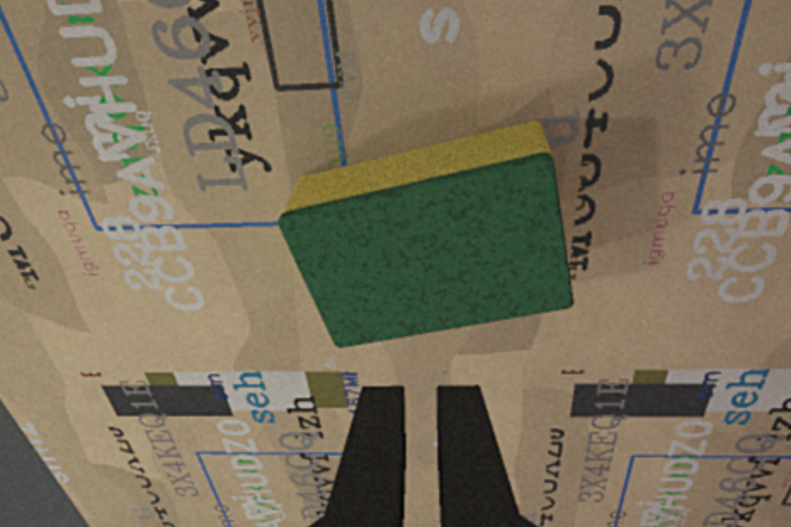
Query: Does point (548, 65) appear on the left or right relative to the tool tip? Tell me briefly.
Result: Point (548, 65)? right.
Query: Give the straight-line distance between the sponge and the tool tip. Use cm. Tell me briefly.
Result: 10.6 cm.
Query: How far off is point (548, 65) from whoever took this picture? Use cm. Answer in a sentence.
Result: It's 21.6 cm away.
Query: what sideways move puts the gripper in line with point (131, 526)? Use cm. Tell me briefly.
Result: Should be 21.5 cm to the left.
